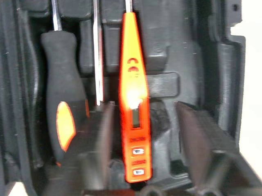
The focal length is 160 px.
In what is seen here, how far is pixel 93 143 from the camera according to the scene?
69 millimetres

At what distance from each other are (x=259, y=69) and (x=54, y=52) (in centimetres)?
17.2

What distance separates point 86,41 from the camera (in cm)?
9.5

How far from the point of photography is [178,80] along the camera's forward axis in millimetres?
124

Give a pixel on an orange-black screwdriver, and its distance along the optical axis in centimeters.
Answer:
[61,122], 8.8 centimeters

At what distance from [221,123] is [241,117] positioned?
0.045 feet

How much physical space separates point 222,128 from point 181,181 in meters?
0.048

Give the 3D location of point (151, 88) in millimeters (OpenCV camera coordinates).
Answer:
(16, -7, 120)

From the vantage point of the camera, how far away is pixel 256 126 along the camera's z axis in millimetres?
153

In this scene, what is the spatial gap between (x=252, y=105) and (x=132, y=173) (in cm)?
12.9

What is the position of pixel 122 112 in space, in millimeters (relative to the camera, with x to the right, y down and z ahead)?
(-5, 8, 97)

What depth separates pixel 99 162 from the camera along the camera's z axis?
0.222 ft

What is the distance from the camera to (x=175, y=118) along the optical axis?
0.126 meters

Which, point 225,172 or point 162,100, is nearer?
point 225,172

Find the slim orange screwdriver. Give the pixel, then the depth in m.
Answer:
(133, 111), 0.097 m

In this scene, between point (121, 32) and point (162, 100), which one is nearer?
point (121, 32)

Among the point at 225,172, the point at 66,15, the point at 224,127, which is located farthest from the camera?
the point at 224,127

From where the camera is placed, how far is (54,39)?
0.285 ft

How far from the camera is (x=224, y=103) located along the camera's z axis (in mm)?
113
